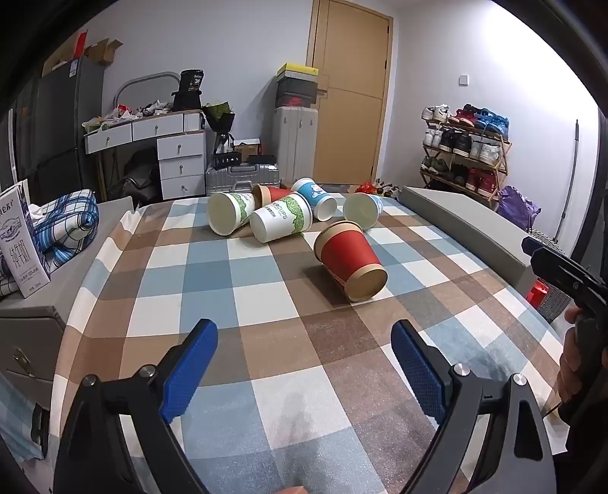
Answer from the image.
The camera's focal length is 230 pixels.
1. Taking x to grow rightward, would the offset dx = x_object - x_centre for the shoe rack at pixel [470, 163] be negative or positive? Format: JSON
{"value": "positive"}
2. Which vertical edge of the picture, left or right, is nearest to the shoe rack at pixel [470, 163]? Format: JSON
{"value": "right"}
